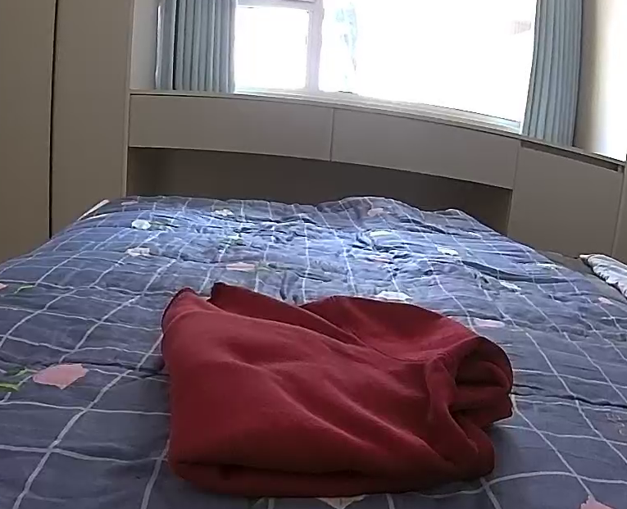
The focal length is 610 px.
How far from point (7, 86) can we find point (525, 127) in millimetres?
2091

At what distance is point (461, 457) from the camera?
0.35 meters

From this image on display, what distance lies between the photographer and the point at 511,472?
362 mm

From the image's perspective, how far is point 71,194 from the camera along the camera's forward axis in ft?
6.71

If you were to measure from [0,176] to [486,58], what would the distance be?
2096mm

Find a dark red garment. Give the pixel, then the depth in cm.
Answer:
(323, 395), 37.0 cm

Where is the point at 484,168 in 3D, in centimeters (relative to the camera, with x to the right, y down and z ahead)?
(62.1, -32.7, 213.9)

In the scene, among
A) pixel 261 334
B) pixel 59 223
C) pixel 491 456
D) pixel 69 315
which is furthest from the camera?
pixel 59 223

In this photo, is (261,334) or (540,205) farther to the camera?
(540,205)

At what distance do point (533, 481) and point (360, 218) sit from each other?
1.17 meters

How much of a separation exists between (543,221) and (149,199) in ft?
4.74

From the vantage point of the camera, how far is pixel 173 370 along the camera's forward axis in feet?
1.22

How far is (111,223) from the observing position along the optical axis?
1129 millimetres

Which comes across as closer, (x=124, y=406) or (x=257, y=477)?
(x=257, y=477)

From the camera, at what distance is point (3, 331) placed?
0.51 m

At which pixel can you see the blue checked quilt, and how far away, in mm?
(28, 448), 320 mm

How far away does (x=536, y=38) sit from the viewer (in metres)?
2.48

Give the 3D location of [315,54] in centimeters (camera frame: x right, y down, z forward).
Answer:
(3.9, -89.4, 261.5)

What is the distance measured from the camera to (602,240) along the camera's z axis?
7.255 ft
